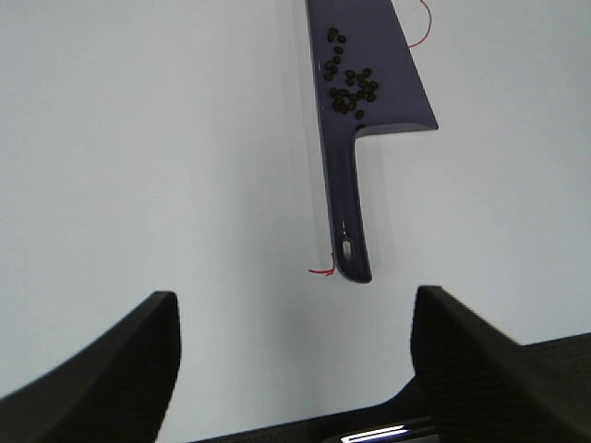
Input: The beans seen at x=351, y=83: how do the jaws need to move on all three axes to get there? Reply in plain English.
Output: Approximately 61 mm to the right, 22 mm up and 353 mm forward.
Input: What advance is still needed to bring the fingertips level with the dustpan seen at x=346, y=198? Reply in plain English.
Output: 291 mm from the fingertips.
Input: How far do I shift left or right to line up with the dustpan seen at x=346, y=198? Reply in plain English.
Output: From here, 53 mm to the right.
